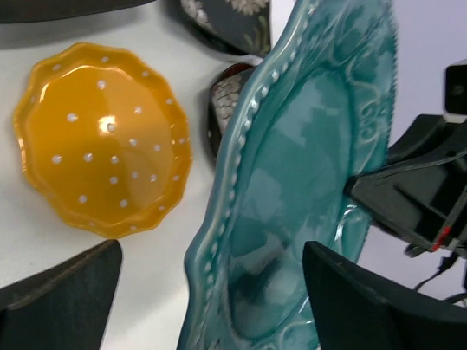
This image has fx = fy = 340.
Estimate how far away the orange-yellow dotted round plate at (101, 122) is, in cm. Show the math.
True size ≈ 18.8 cm
Edges: (60, 54), (147, 229)
Apparent size = √((147 - 60)² + (229 - 54)²) = 195 px
Distance = focal length × true size / apparent size = 340 × 18.8 / 195 = 32.8 cm
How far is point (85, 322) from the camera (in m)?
0.11
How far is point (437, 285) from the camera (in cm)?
68.1
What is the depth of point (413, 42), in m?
0.60
